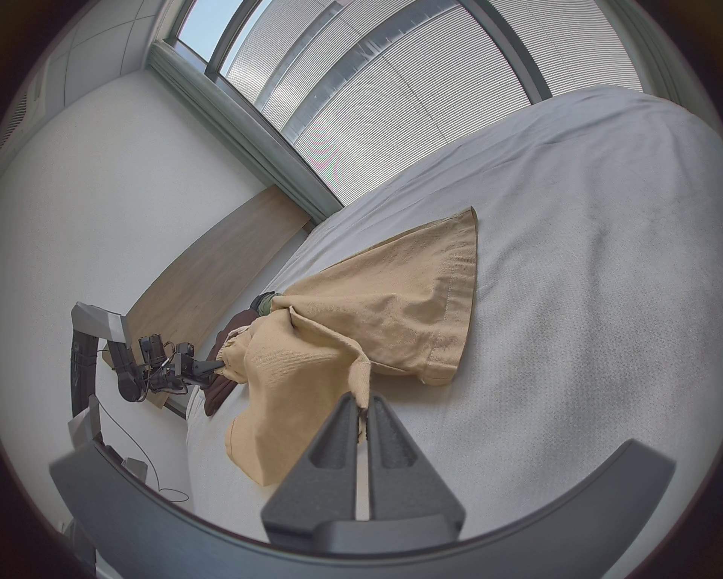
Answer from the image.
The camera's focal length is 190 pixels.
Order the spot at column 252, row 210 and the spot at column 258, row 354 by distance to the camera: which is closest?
the spot at column 258, row 354
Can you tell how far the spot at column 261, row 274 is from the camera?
roughly 109.5 cm
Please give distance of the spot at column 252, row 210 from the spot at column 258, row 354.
roughly 130.8 cm
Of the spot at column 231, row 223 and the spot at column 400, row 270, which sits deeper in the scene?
the spot at column 231, row 223
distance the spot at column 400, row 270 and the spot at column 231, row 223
roughly 119.9 cm
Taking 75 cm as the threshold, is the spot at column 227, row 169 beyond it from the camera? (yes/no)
yes
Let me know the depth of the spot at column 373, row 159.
roughly 106.8 cm
